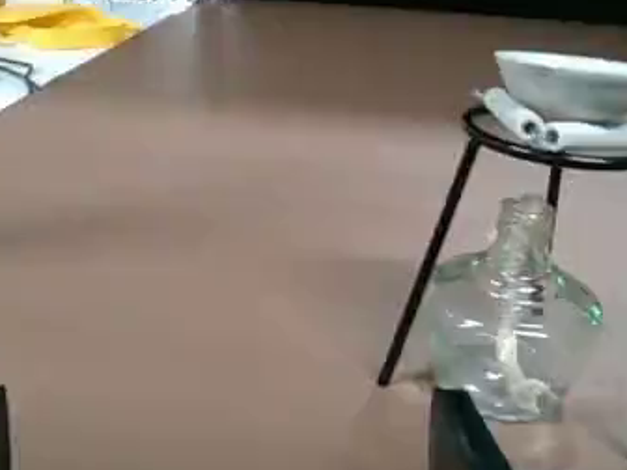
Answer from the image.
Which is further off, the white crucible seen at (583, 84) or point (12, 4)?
point (12, 4)
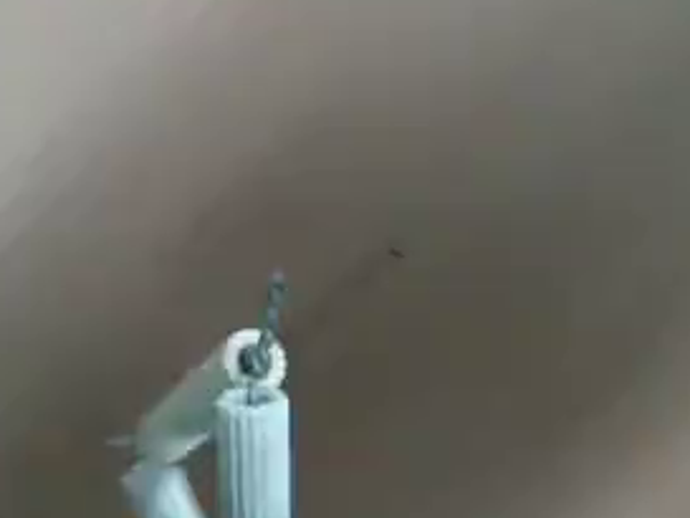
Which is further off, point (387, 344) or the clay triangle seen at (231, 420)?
point (387, 344)
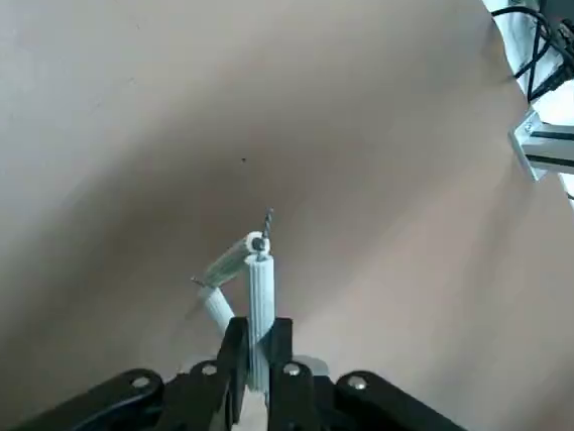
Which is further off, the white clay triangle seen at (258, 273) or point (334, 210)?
point (334, 210)
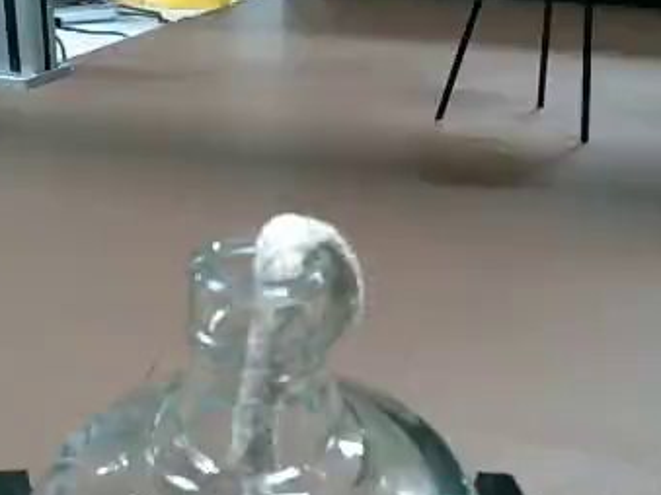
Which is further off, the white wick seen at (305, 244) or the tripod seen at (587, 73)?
the tripod
